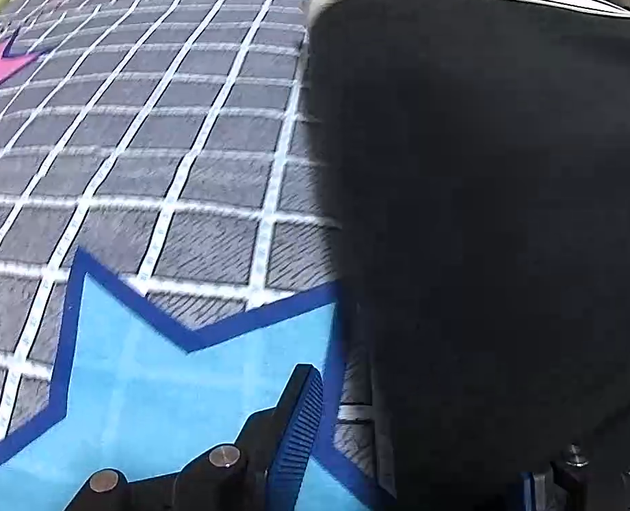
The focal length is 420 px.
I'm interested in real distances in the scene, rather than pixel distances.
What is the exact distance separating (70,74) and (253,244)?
0.218 m

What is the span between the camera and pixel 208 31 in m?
0.283

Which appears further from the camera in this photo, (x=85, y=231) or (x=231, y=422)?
(x=85, y=231)

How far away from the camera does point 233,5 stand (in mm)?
318

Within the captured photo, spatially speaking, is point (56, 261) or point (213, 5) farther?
point (213, 5)

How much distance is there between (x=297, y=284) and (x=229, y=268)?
0.026 m

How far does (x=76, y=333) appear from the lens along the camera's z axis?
13.1 centimetres

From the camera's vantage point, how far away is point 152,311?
0.456ft

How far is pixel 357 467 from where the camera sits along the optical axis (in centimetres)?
10.8

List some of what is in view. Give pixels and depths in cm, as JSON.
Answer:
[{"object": "grey checked blanket", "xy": [121, 177], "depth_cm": 18.2}]

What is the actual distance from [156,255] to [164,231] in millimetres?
12

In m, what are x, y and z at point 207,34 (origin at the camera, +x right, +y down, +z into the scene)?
(-0.087, -0.163, 0.279)

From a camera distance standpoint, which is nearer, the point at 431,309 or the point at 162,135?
the point at 431,309

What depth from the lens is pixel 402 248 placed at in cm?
12.3

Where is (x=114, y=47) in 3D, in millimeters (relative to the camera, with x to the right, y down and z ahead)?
(-161, -156, 269)

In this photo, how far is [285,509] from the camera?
7.8cm

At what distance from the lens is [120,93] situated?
8.93 inches

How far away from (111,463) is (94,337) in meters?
0.045
